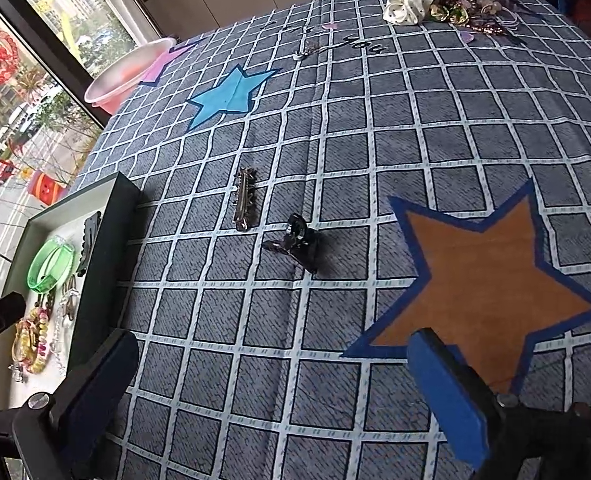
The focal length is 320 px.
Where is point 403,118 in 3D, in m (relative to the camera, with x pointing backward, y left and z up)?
(-0.237, -0.089, 0.098)

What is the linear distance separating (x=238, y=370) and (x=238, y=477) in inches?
2.65

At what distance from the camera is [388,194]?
0.20 meters

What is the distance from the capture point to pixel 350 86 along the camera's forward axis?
0.918ft

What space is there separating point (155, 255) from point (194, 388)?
121 mm

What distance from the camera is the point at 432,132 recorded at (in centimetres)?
22.0

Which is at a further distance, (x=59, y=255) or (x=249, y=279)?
(x=59, y=255)

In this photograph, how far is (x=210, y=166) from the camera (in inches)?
11.21

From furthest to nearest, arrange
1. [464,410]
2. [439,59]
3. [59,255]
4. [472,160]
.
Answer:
1. [59,255]
2. [439,59]
3. [472,160]
4. [464,410]

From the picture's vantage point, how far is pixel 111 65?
3.303 feet

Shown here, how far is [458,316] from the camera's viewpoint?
153mm

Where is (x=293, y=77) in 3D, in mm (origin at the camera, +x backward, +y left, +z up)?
(-317, 0, 177)

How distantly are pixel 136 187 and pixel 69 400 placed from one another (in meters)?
0.28

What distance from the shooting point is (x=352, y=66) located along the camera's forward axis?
0.972 ft

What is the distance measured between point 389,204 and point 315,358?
0.11 m

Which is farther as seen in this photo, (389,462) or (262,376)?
(262,376)

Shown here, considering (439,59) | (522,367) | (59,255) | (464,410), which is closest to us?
(464,410)

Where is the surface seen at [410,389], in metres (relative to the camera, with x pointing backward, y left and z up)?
(-0.143, -0.060, -0.076)

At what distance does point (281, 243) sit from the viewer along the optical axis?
20.8 centimetres

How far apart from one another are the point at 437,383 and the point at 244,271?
0.15 m

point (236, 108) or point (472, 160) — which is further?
point (236, 108)

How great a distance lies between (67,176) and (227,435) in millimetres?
1201

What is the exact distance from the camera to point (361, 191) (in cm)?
21.5
